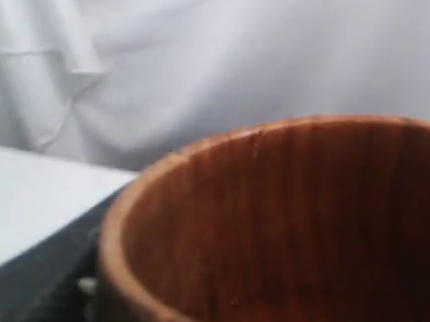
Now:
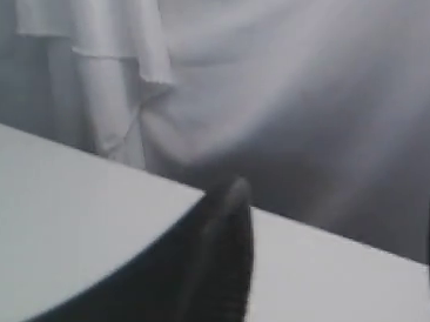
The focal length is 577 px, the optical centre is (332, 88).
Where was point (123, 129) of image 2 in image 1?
[57, 123]
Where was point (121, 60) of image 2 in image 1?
[43, 54]
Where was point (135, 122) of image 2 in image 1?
[70, 115]
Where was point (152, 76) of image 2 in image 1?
[78, 68]
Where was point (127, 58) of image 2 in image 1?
[49, 51]
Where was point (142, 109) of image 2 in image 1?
[75, 101]
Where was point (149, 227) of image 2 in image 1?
hidden
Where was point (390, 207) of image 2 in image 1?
hidden
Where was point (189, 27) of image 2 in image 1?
[111, 12]
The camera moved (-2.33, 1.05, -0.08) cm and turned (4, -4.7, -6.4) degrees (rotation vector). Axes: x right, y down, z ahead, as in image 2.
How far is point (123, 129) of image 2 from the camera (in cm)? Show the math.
In image 1: (57, 123)
Lens distortion: small
Without the rotation = (57, 123) rotated by (-4, 4.7, 6.4) degrees = (108, 134)
Disparity in x = 108 - 123 = -15 px
Pixels from centre = 108 - 332 = -224 px
Depth = (focal length · move right - pixels from centre · move ahead) / disparity = (577 · (-2.33) - (-224) · (-0.08)) / (-15) = (-1344.41 - 17.92) / (-15) = -1362.33 / (-15) = 90.8 cm
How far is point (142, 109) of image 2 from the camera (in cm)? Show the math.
In image 1: (75, 101)
Lens distortion: small
Without the rotation = (75, 101) rotated by (-4, 4.7, 6.4) degrees = (127, 115)
Disparity in x = 127 - 142 = -15 px
Pixels from centre = 127 - 332 = -205 px
Depth = (focal length · move right - pixels from centre · move ahead) / disparity = (577 · (-2.33) - (-205) · (-0.08)) / (-15) = (-1344.41 - 16.4) / (-15) = -1360.81 / (-15) = 90.7 cm
